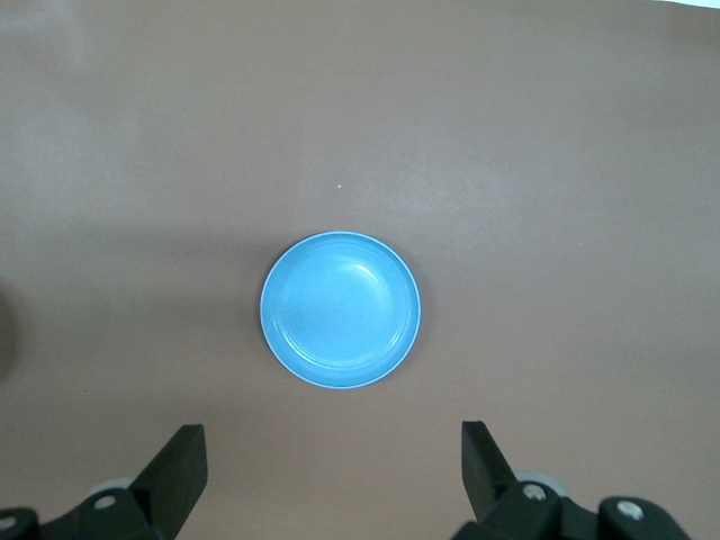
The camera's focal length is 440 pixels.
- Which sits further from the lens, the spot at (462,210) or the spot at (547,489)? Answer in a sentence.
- The spot at (462,210) is the more distant one.
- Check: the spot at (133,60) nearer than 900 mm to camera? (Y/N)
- Y
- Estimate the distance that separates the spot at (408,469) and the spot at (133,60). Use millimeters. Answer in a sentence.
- It comes to 630 mm.
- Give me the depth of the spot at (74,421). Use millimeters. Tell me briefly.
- Roughly 577 mm from the viewpoint.
